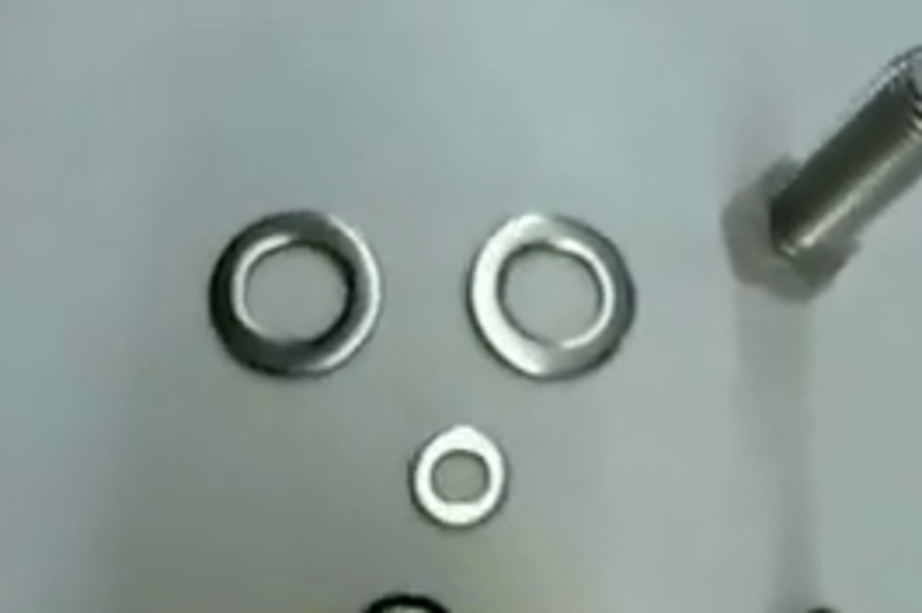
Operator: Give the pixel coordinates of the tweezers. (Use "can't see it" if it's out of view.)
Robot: can't see it
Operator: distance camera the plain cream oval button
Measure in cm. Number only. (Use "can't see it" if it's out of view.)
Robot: can't see it
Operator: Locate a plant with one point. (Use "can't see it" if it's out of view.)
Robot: can't see it
